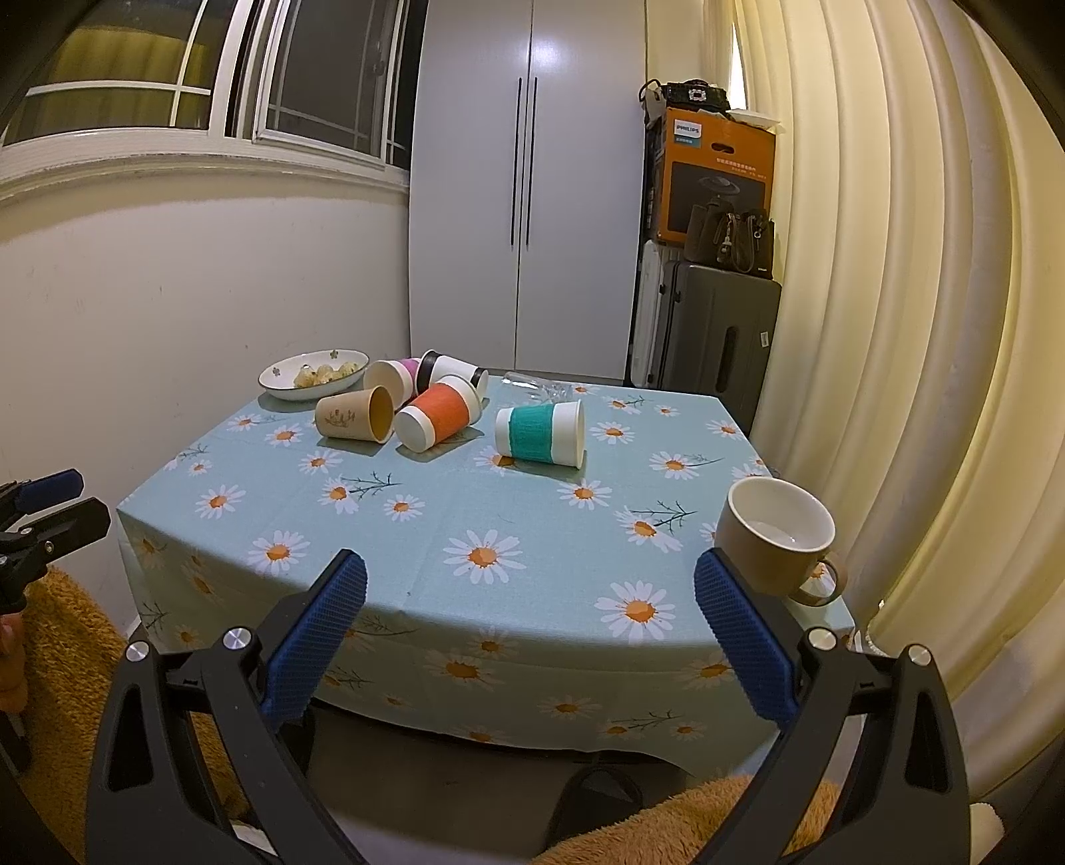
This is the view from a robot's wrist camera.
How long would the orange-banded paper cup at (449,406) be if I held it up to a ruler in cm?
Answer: About 10.8 centimeters
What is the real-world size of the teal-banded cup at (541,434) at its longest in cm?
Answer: About 9.6 centimeters
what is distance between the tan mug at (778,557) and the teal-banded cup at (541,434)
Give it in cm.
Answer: About 26.1 centimeters
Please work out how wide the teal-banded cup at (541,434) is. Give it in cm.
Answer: About 6.0 centimeters
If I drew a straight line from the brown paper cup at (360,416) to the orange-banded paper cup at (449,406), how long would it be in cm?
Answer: About 10.6 centimeters
